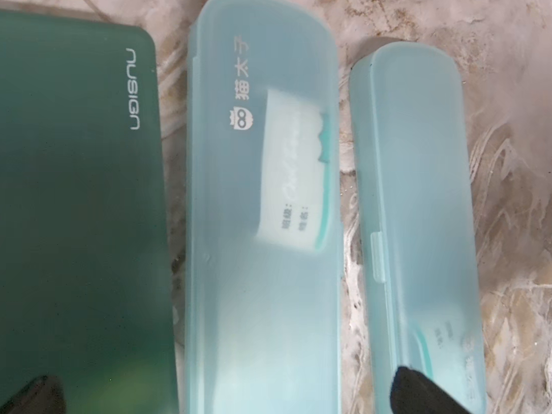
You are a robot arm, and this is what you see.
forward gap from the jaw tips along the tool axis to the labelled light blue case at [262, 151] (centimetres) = 7.8
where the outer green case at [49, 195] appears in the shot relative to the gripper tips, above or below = above
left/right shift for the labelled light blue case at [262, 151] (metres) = 0.015 to the right
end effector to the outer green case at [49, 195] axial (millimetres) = 35
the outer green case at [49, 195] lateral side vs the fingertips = left
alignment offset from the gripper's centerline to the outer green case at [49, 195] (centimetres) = 5.7 to the left, 3.9 up
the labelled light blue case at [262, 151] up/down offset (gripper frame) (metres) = 0.037 up
